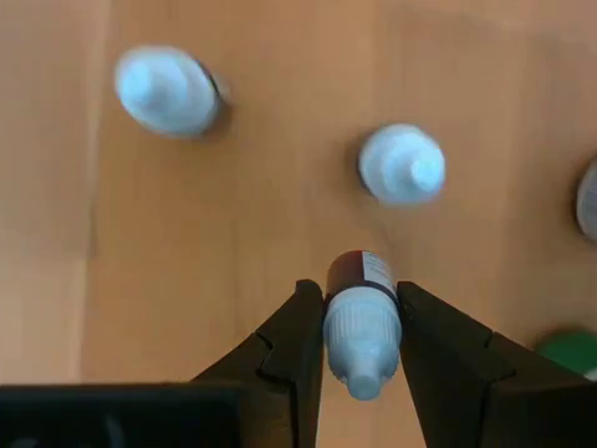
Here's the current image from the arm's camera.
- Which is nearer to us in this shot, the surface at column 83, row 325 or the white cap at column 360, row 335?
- the white cap at column 360, row 335
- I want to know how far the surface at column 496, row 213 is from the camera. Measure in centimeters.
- roughly 12.6 centimeters
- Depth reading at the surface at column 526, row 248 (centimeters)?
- roughly 12.8 centimeters
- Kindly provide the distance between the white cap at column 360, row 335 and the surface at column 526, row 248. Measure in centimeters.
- roughly 7.7 centimeters
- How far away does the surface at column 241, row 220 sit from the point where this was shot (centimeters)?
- roughly 12.7 centimeters
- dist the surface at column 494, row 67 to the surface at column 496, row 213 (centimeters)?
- roughly 4.4 centimeters
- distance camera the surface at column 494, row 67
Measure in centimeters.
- roughly 11.6 centimeters
